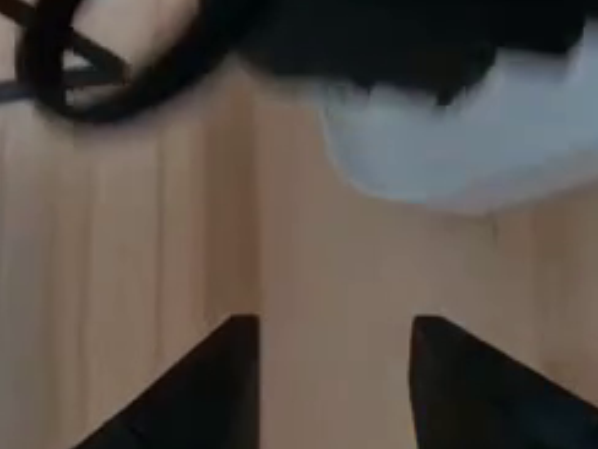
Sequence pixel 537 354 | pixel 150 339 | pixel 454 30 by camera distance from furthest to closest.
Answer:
pixel 150 339, pixel 537 354, pixel 454 30

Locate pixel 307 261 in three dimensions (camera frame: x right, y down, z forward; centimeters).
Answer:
(0.3, 1.5, 33.1)

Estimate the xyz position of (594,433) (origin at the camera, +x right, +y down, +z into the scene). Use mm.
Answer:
(27, 19, 73)

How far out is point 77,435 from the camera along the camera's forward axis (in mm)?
357

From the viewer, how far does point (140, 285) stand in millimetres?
358

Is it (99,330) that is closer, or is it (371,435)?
(371,435)

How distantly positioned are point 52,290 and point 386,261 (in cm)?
16.4

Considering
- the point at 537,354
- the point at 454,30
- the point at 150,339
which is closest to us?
the point at 454,30

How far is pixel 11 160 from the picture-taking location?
40.1cm

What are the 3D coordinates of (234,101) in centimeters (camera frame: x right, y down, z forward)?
(-3.0, -5.5, 35.9)

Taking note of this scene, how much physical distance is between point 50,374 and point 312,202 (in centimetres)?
15.0

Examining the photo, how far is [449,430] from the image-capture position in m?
0.09

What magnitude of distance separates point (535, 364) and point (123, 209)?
0.637ft

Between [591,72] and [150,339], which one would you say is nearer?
[591,72]

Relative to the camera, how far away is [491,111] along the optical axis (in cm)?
31.0

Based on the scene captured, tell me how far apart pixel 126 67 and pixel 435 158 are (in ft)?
0.53

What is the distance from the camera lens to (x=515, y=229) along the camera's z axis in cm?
30.3

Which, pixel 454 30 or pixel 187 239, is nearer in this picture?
pixel 454 30

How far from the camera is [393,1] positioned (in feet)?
0.38

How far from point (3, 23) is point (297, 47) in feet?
1.12

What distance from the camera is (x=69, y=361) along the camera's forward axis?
1.200 ft

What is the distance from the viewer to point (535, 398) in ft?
0.26

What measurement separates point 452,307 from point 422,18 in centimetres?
20.3
